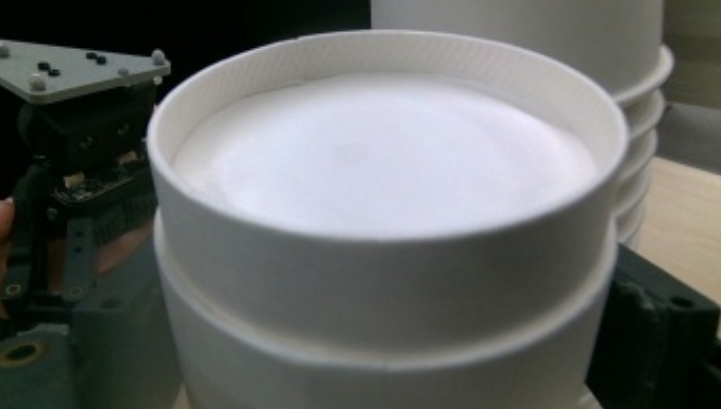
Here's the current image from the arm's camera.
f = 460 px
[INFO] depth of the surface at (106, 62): 206 mm.
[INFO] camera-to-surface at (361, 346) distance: 52 mm.
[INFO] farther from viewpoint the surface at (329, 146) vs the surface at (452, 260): The surface at (329, 146).
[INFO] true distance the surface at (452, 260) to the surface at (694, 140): 2065 mm.
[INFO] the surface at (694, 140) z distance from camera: 1720 mm.
